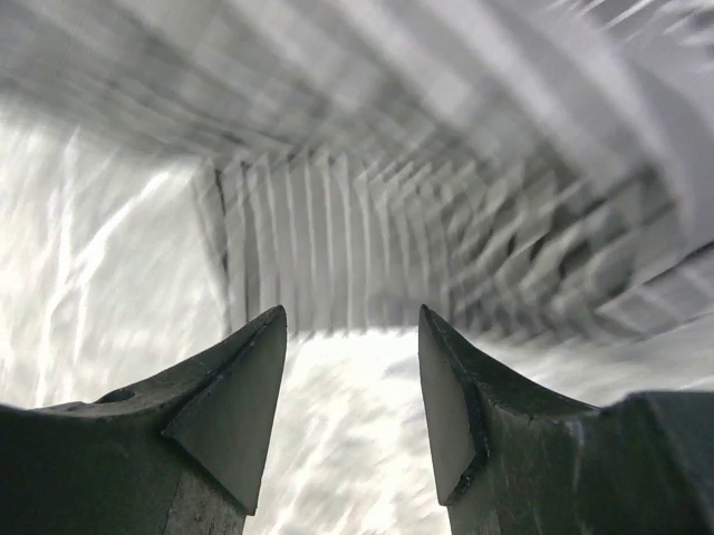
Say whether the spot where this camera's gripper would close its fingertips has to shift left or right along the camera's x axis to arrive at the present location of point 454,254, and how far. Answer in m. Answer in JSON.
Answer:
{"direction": "right", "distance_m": 0.044}

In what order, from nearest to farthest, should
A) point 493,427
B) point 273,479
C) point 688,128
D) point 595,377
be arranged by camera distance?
point 493,427 < point 688,128 < point 595,377 < point 273,479

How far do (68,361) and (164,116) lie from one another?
0.182 meters

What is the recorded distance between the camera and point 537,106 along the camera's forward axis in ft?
0.558

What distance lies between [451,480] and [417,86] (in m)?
0.151

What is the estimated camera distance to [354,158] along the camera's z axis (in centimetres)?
20.1

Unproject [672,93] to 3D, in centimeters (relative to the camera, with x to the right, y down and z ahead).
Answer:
(11.0, -6.2, 15.6)

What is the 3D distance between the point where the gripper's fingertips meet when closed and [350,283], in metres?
0.064

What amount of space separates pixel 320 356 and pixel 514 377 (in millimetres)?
149

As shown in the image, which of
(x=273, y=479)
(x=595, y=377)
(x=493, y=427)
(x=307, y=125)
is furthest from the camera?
(x=273, y=479)

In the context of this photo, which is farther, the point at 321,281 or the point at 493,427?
the point at 321,281

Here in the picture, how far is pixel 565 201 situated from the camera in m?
0.174

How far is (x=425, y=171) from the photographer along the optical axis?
19.1cm

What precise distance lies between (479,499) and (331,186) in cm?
16.0

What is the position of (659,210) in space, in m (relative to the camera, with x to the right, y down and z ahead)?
(0.111, -0.021, 0.163)

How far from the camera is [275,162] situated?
0.704 feet

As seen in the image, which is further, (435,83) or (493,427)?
(435,83)

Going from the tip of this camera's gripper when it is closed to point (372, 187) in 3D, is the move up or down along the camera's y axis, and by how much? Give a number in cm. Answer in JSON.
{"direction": "up", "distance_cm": 5.4}

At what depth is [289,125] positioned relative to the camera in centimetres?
21.0

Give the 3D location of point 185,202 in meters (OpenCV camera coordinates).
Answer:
(-0.098, -0.034, 0.237)

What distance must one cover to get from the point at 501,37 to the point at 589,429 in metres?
0.167

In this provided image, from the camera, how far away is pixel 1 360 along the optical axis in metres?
0.317

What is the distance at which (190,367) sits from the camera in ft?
0.307

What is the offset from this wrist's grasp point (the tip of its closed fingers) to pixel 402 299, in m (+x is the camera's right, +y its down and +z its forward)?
(0.022, -0.003, 0.055)

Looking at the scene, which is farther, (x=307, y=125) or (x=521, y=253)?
(x=307, y=125)

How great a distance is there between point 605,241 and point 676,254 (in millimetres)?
25

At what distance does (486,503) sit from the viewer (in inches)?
2.66
